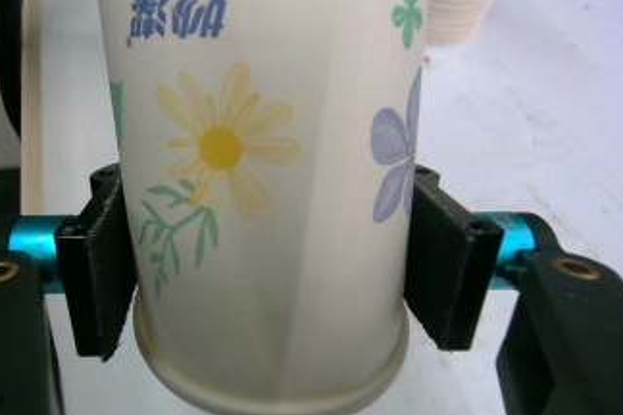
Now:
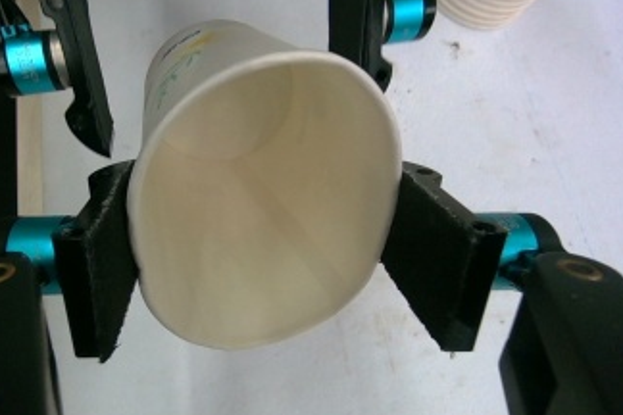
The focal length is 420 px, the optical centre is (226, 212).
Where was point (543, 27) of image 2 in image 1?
[504, 35]
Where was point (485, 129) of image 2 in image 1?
[476, 121]
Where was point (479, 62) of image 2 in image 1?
[453, 69]
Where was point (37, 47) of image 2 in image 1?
moved
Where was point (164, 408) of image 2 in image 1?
out of view
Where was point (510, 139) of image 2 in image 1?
[504, 126]
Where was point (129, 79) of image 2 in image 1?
hidden
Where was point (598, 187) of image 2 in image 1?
[613, 155]
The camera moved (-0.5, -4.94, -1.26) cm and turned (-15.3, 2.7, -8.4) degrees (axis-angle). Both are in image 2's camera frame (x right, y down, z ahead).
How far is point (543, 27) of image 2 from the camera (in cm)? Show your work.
Same point in image 1: (504, 35)
Lens distortion: small
With the camera's turn undone = (504, 35) rotated by (15.3, -2.7, 8.4) degrees = (549, -58)
Disparity in y = -58 - 27 = -85 px
Pixels from centre = -58 - 212 = -270 px
Depth = (focal length * move down - pixels from centre * move ahead) / disparity = (420 * (-4.94) - (-270) * (-1.26)) / (-85) = (-2074.8 - 340.2) / (-85) = -2415 / (-85) = 28.4 cm
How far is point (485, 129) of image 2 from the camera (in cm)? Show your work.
Same point in image 1: (476, 121)
Lens distortion: small
With the camera's turn undone = (476, 121) rotated by (15.3, -2.7, 8.4) degrees = (490, 39)
Disparity in y = 39 - 129 = -90 px
Pixels from centre = 39 - 212 = -173 px
Depth = (focal length * move down - pixels from centre * move ahead) / disparity = (420 * (-4.94) - (-173) * (-1.26)) / (-90) = (-2074.8 - 217.98) / (-90) = -2292.78 / (-90) = 25.5 cm
